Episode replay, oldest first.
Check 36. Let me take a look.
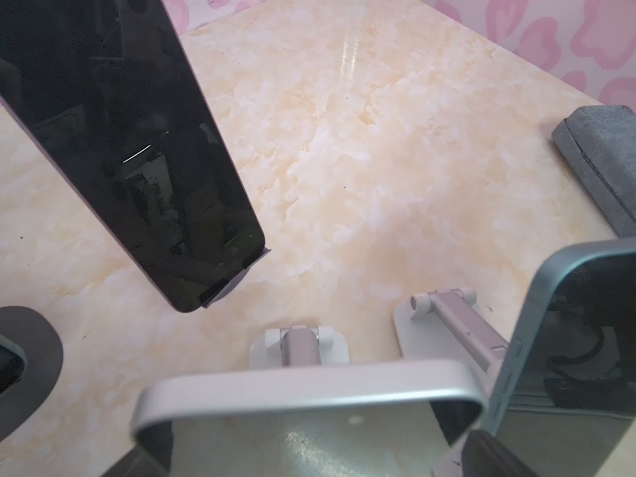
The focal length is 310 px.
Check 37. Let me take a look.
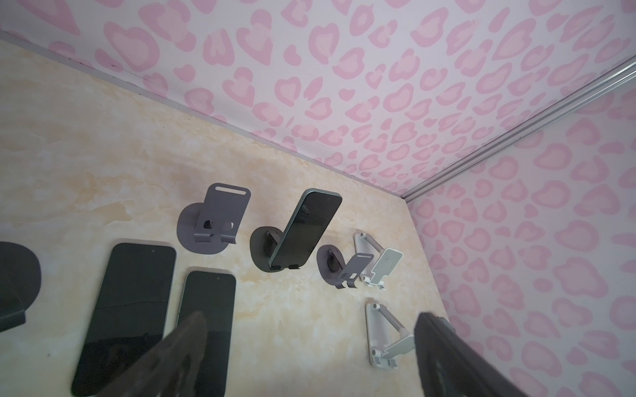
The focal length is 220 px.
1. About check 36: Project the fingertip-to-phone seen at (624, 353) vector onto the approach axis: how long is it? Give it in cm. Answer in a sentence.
Along the gripper's pointing direction, the phone seen at (624, 353) lies ahead of the fingertips by 2.2 cm.
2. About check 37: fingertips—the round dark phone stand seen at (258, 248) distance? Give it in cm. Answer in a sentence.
Measured from the fingertips, the round dark phone stand seen at (258, 248) is 32.2 cm away.
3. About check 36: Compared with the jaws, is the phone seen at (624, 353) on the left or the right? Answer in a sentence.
Aligning the TCP with the phone seen at (624, 353) requires a shift to the right.
